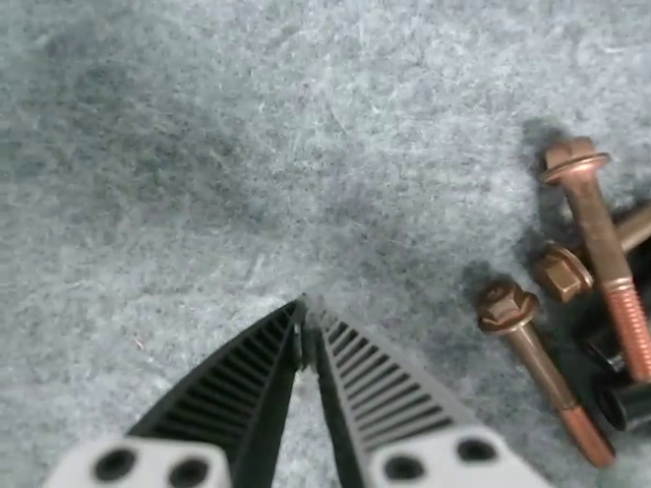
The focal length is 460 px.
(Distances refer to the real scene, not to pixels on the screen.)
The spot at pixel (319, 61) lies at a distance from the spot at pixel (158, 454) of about 12.6 centimeters.
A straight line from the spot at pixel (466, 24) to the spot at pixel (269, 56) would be 6.6 centimeters long.
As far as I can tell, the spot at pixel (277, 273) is 15.8 centimeters from the camera.
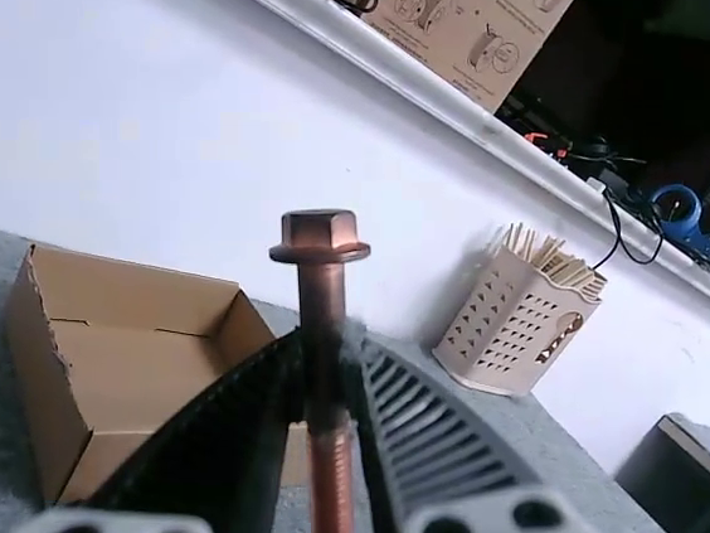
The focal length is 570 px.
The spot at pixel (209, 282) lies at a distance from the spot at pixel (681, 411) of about 103.0 centimeters.
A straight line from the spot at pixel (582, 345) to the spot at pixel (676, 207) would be 30.1 centimeters long.
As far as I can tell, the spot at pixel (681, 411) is 109.5 centimeters from the camera.
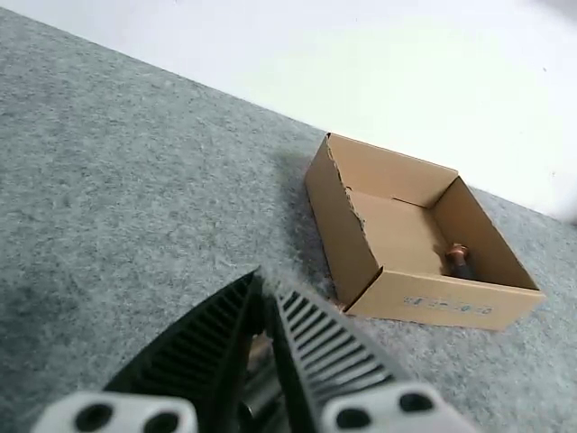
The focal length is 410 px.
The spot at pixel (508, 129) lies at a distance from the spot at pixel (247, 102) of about 30.9 centimeters.
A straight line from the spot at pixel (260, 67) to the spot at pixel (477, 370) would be 34.5 centimeters long.
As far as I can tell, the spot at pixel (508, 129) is 48.5 centimeters from the camera.
